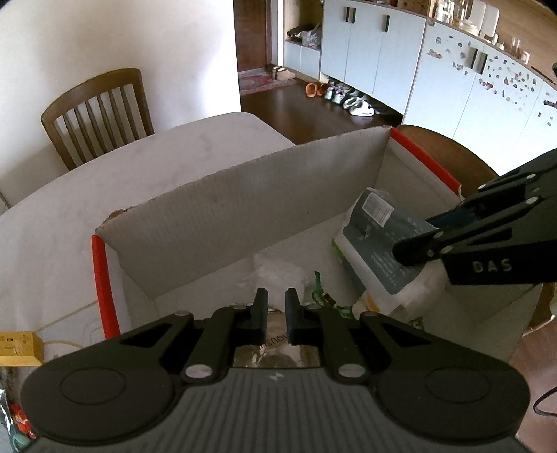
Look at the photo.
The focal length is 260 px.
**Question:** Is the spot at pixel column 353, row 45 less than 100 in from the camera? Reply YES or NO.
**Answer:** YES

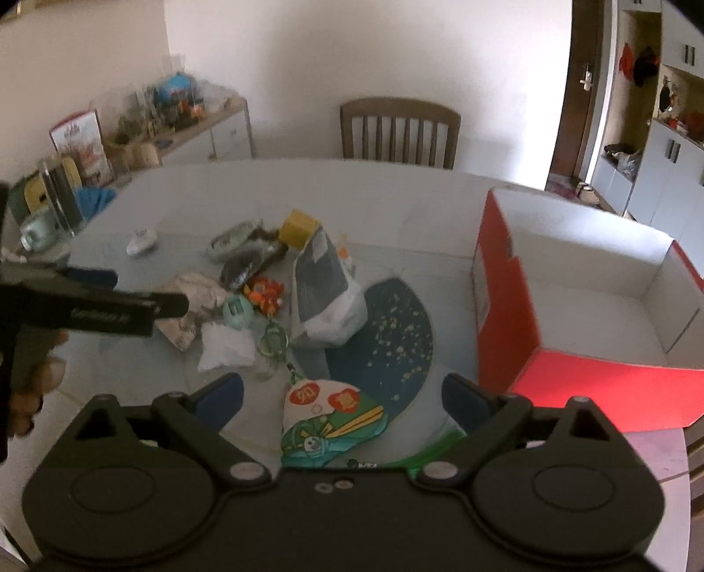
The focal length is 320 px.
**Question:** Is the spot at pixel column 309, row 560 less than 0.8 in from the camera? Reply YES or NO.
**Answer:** NO

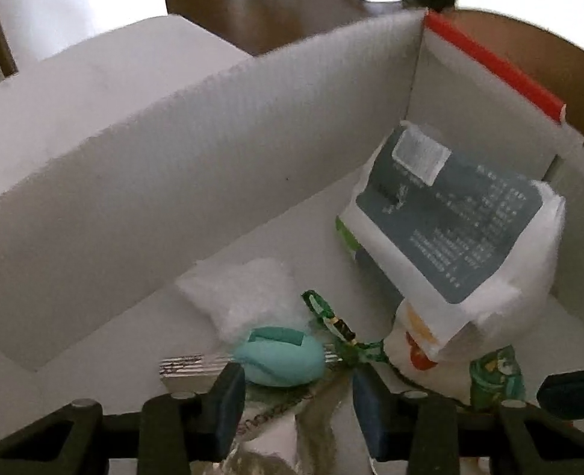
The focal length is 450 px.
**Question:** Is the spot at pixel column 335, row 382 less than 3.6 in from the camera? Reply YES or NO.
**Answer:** NO

